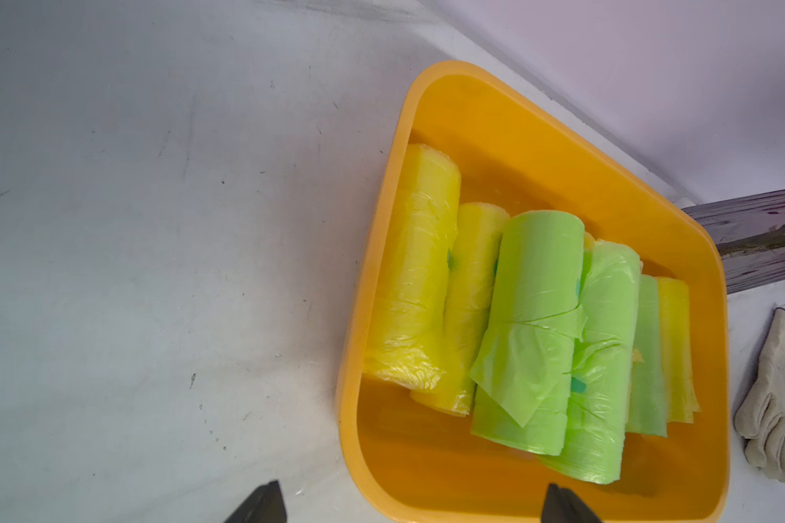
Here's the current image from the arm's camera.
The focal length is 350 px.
To sit in the horizontal centre of the image, should the green roll at column 520, row 373 move right or left? Answer in JSON.
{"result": "left"}
With an aperture of 2 cm, is the gripper too narrow for the green roll at column 520, row 373? Answer in JSON.
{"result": true}
In the image, should the yellow roll at column 482, row 218 move up or down to reach the green roll at column 520, row 373? Answer in JSON.
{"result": "down"}
